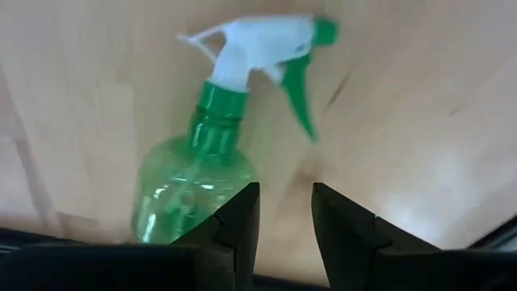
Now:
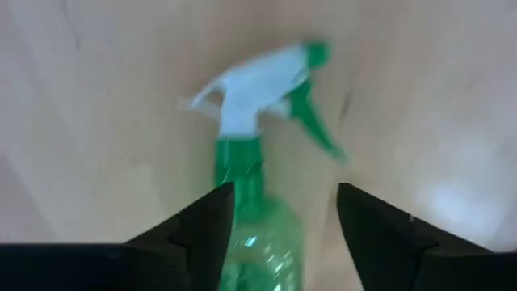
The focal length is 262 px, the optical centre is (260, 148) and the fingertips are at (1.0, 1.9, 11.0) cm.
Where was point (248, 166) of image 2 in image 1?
[227, 118]
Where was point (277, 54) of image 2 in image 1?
[285, 20]
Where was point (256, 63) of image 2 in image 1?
[265, 21]
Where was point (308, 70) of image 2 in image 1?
[311, 46]
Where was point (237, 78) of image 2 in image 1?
[242, 29]
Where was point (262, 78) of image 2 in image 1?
[266, 37]
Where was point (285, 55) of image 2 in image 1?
[292, 24]
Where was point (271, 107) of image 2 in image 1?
[265, 69]
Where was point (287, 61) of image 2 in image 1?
[296, 29]
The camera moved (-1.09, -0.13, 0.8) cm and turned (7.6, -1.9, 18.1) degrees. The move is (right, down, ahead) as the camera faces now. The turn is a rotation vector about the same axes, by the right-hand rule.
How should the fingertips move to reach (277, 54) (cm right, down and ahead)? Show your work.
In image 1: (285, 20)
Lens distortion: small
Corrected for the turn = (285, 20) rotated by (-7.6, 1.9, -18.1) degrees = (258, 57)
Shift in x = 258 − 277 = -19 px
Pixels from centre = 258 − 260 = -2 px
Depth = (focal length × move right − pixels from centre × move ahead) ÷ shift = (262 × (-1.09) − (-2) × 0.8) ÷ (-19) = (-285.58 − (-1.6)) ÷ (-19) = -283.98 ÷ (-19) = 14.9 cm
Right of the camera = (x − centre x) × depth ÷ focal length = (277 − 260) × 14.9 ÷ 262 = 1.0 cm
Down from the camera = (y − centre y) × depth ÷ focal length = (54 − 148) × 14.9 ÷ 262 = -5.3 cm
Offset = (right, down, depth) − fingertips = (1.0, -5.3, 14.9) − (1.0, 1.9, 11.0) = (0.0, -7.2, 3.9) cm
Would the fingertips close on that exact spot? no
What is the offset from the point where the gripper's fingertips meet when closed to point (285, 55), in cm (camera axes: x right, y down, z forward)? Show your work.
In image 1: (292, 24)
Lens distortion: small
Corrected for the turn = (292, 24) rotated by (-7.6, 1.9, -18.1) degrees = (266, 59)
Shift in x = 266 − 285 = -19 px
Pixels from centre = 266 − 260 = 6 px
Depth = (focal length × move right − pixels from centre × move ahead) ÷ shift = (262 × (-1.09) − 6 × 0.8) ÷ (-19) = (-285.58 − 4.8) ÷ (-19) = -290.38 ÷ (-19) = 15.3 cm
Right of the camera = (x − centre x) × depth ÷ focal length = (285 − 260) × 15.3 ÷ 262 = 1.5 cm
Down from the camera = (y − centre y) × depth ÷ focal length = (55 − 148) × 15.3 ÷ 262 = -5.4 cm
Offset = (right, down, depth) − fingertips = (1.5, -5.4, 15.3) − (1.0, 1.9, 11.0) = (0.5, -7.3, 4.3) cm
Would the fingertips close on that exact spot? no
